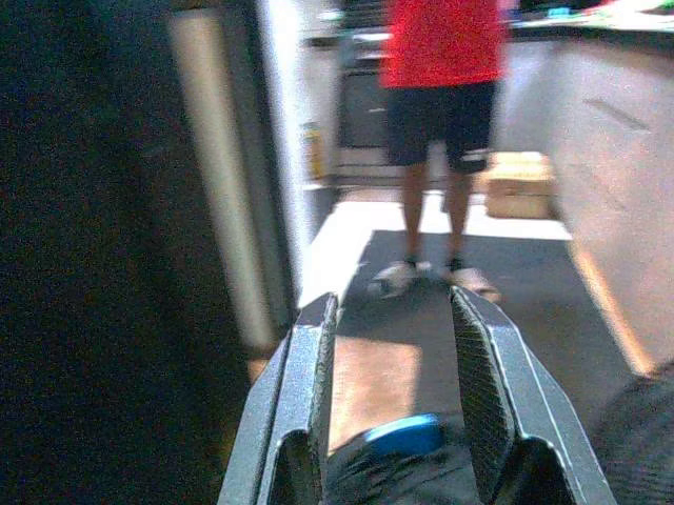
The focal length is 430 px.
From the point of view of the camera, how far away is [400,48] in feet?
3.683

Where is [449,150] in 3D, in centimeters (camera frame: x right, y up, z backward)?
(31.9, 30.0, -122.8)

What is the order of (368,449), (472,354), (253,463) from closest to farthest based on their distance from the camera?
(253,463) < (472,354) < (368,449)

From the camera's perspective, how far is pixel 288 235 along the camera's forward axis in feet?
3.652

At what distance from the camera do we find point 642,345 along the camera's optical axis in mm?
1089

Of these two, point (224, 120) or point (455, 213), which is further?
point (455, 213)

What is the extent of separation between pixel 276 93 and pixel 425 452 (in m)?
0.826

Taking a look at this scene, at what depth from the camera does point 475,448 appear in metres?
0.083

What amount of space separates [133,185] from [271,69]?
0.775m

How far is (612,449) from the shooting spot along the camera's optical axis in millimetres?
429

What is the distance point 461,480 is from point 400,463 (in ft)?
0.214

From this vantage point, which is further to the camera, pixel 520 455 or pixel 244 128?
pixel 244 128

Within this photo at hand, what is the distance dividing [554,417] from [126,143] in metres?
0.281

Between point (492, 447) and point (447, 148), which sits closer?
point (492, 447)

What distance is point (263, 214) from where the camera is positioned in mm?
1025

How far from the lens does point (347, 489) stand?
417 millimetres

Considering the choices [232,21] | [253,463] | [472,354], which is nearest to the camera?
[253,463]

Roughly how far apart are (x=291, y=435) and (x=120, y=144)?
256mm

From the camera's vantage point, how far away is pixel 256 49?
91.0 cm

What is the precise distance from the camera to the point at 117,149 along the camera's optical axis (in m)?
0.263

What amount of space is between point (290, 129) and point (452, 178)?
1.712ft

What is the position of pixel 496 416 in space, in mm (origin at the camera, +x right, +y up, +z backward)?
(27, -28, -73)

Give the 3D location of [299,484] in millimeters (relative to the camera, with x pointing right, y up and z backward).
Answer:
(-6, -39, -72)
